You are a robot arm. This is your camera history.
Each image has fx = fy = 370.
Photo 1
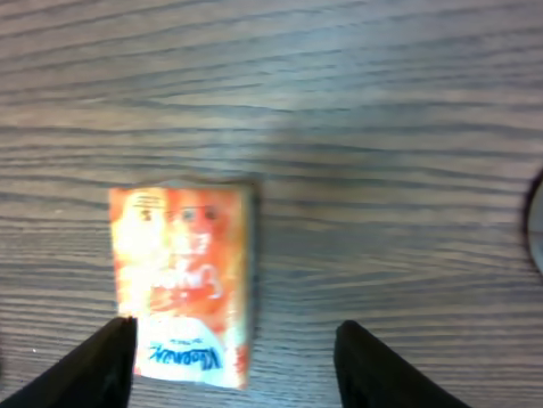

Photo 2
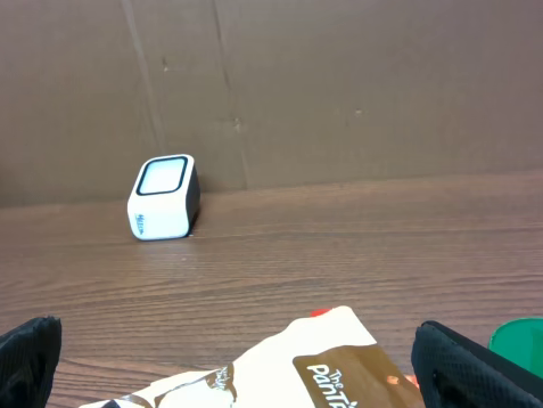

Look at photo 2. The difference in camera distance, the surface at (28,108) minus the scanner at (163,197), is 0.14 metres.
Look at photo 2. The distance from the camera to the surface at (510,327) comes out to 0.22 metres.
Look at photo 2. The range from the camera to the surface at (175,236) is 0.52 metres.
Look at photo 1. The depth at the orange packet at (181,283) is 0.13 metres.
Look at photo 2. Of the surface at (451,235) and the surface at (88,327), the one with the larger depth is the surface at (451,235).
